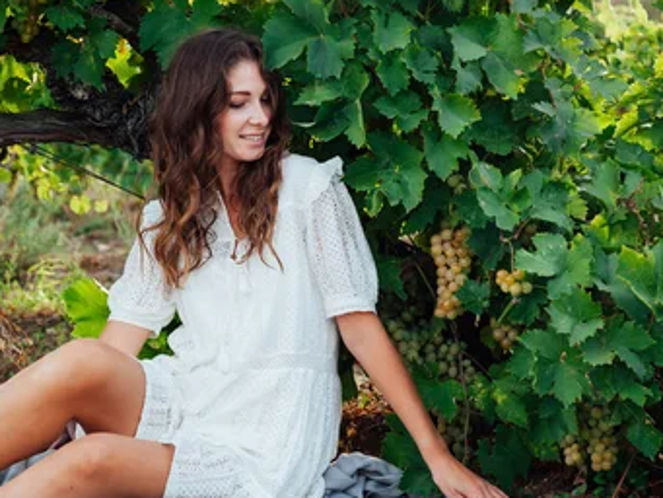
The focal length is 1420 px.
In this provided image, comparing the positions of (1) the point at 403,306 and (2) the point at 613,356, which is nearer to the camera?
(2) the point at 613,356

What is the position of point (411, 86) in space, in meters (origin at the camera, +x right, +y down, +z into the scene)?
(0.18, -0.36, 3.14)

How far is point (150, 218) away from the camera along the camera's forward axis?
3371mm

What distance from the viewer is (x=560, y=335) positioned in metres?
2.92

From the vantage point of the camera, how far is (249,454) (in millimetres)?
3137

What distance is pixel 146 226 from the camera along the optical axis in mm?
3355

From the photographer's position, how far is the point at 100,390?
9.93 ft

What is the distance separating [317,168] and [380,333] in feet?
1.30

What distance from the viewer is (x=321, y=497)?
10.6 feet

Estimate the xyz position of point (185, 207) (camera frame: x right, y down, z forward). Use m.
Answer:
(-0.34, -0.10, 3.27)

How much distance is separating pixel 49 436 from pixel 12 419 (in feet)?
0.32

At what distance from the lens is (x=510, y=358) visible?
10.0 feet

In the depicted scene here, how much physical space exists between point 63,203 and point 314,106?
5.14 meters

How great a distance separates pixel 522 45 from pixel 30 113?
4.64ft

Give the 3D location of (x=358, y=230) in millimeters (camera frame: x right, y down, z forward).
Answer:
(62, -42, 3221)

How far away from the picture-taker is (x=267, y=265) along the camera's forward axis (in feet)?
10.6

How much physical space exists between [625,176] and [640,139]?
0.20 metres

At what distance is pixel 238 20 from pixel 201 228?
1.71 ft

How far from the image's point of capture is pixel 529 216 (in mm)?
2974
